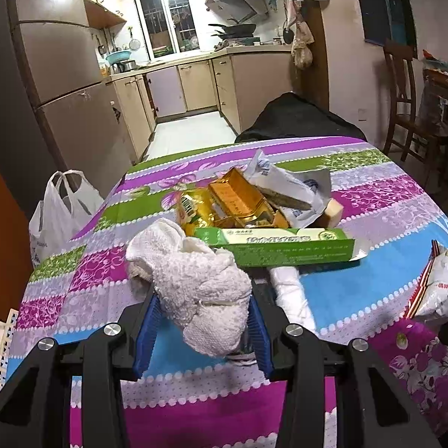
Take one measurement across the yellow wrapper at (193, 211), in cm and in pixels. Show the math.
True span ≈ 4.4 cm
Endpoints: (178, 218), (212, 203)
Span in pixels = sqrt((212 - 178)^2 + (218 - 203)^2) = 37 px
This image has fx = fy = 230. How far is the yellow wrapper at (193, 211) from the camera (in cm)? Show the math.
Depth = focal length * true span / span in pixels = 230 * 4.4 / 37 = 27.4 cm
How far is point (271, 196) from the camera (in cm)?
27.1
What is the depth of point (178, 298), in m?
0.092
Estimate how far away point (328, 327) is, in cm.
16.9
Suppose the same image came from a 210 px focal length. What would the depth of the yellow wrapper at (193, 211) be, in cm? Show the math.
Depth = focal length * true span / span in pixels = 210 * 4.4 / 37 = 25.0 cm
